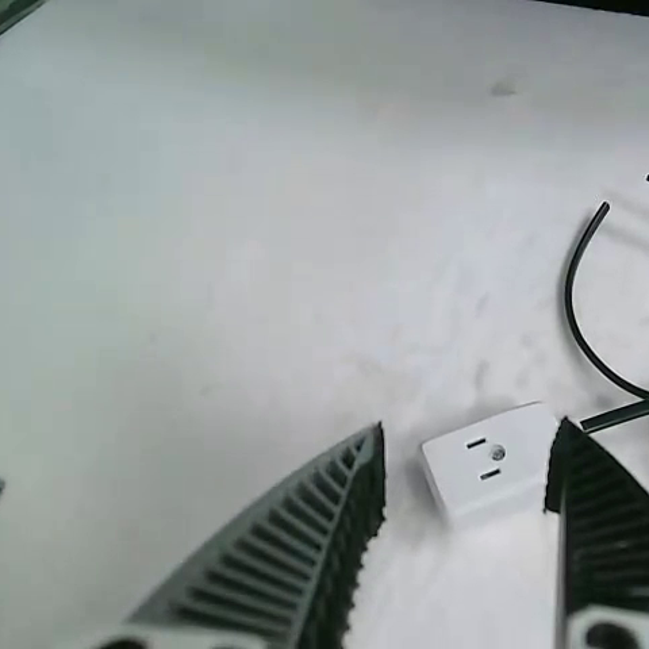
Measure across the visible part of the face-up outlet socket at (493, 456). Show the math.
Real span: about 2.6 cm
Endpoints: (480, 421), (512, 506)
Span in pixels = sqrt((512 - 480)^2 + (506 - 421)^2) = 91 px
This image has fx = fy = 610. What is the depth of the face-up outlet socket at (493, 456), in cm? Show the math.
Depth = focal length * real span / span in pixels = 610 * 2.6 / 91 = 17.4 cm
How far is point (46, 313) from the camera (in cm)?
23.4
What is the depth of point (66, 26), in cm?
33.0
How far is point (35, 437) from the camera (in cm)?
20.7
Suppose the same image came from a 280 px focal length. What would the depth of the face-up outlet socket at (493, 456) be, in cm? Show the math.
Depth = focal length * real span / span in pixels = 280 * 2.6 / 91 = 8.0 cm
